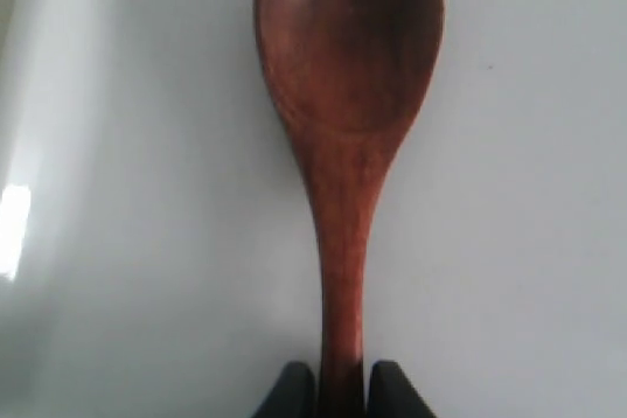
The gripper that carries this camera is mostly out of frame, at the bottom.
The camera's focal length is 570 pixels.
offset from gripper axis to the wooden spoon at x=349, y=60 ... 0.00 m to the right and 0.07 m up.
